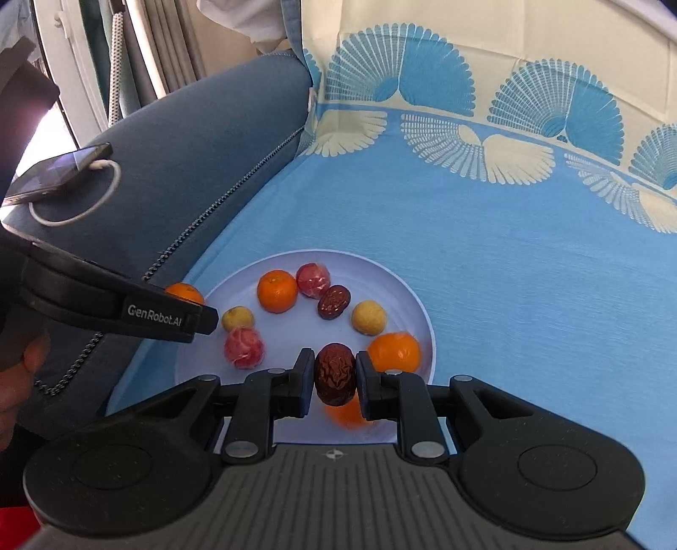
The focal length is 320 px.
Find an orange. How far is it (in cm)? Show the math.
Location: (276, 291)
Edges: (277, 270), (277, 312)
Apparent size = 312 - 270 = 42 px
Real size ≈ 3.7 cm
Depth = focal length · real size / apparent size = 320 · 3.7 / 42 = 28.2 cm
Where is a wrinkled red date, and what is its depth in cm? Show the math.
Location: (334, 300)
Edges: (321, 317), (345, 288)
Apparent size = √((345 - 321)² + (317 - 288)²) = 38 px
Real size ≈ 3.2 cm
Depth = focal length · real size / apparent size = 320 · 3.2 / 38 = 26.9 cm
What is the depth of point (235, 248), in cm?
33.7
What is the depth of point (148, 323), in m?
0.11
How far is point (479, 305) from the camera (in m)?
0.27
